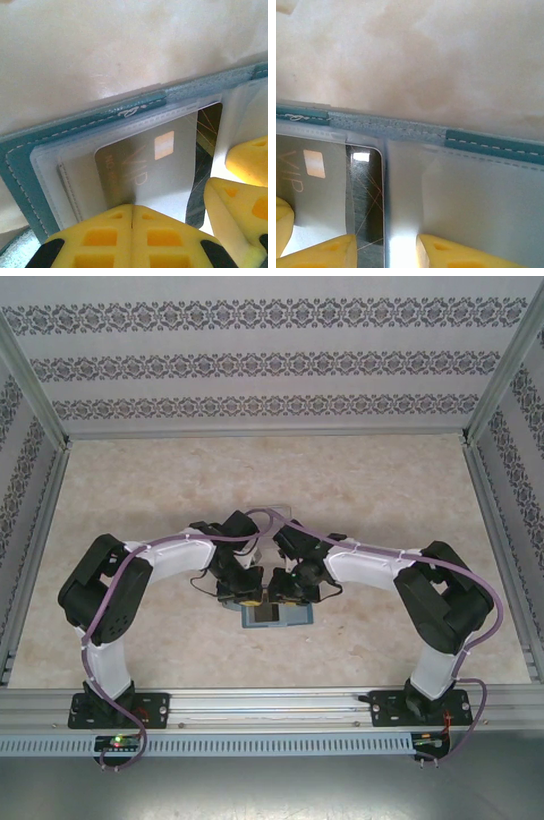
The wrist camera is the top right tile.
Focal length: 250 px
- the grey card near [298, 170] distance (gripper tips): 47 millimetres.
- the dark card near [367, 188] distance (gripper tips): 23 millimetres.
